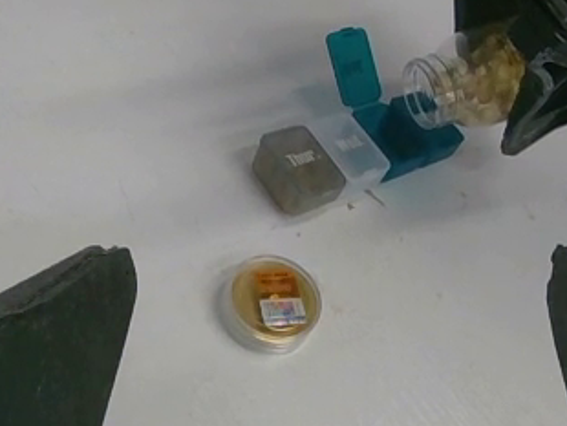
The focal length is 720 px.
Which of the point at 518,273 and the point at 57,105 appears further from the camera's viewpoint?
the point at 518,273

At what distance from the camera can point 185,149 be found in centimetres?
34.1

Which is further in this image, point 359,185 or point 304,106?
point 304,106

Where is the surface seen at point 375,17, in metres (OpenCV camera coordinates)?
(0.061, -0.129, 0.464)

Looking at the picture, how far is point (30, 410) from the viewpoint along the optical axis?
10.8cm

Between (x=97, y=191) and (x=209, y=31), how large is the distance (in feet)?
0.435

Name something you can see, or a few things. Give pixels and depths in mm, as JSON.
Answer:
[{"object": "grey cube-like box", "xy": [300, 172], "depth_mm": 325}, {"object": "bottle", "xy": [472, 85], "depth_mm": 340}, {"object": "round yellow cap", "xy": [271, 300], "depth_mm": 287}, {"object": "teal box", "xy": [406, 139], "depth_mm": 371}]

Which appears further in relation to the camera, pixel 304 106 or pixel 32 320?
pixel 304 106

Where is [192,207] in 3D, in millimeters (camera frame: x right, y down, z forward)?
(-39, -3, 321)

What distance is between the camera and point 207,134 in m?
0.351

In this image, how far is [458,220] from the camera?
37.0 centimetres

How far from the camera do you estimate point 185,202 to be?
0.322 m

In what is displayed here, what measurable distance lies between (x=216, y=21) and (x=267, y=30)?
0.102ft

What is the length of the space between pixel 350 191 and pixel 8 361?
10.03 inches

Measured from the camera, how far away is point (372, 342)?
1.009 ft

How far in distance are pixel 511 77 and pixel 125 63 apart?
0.629ft

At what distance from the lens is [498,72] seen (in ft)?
1.111

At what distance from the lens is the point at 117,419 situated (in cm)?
25.5
